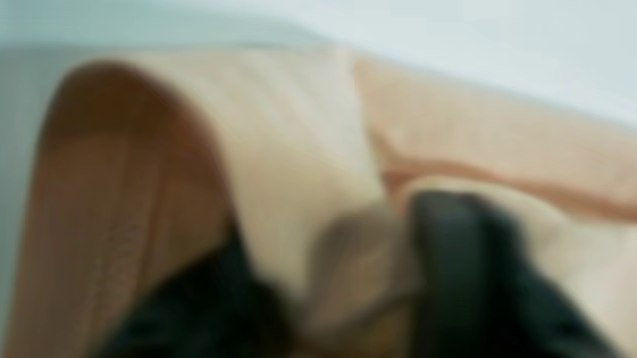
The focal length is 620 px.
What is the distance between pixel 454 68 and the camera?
0.424 ft

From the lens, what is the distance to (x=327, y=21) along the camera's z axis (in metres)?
0.125

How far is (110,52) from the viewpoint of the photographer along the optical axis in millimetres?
118

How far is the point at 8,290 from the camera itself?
0.111 metres

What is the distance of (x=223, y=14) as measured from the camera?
4.75 inches

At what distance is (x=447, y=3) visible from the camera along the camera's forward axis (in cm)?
12.9

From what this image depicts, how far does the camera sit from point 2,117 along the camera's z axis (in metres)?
0.113
